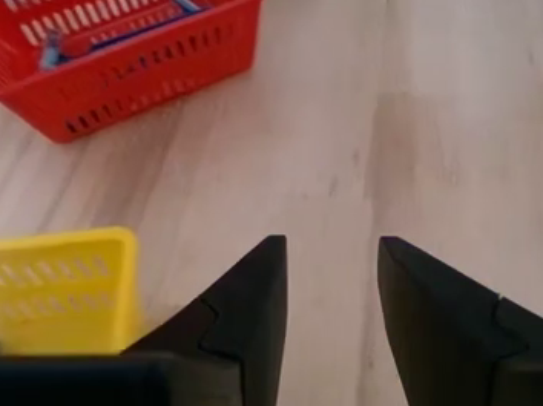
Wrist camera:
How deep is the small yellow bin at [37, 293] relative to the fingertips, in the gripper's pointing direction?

7.2cm ahead.

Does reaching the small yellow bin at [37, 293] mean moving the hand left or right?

Left!

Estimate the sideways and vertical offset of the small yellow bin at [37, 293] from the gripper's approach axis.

Shift 11.1cm to the left and 5.6cm down.

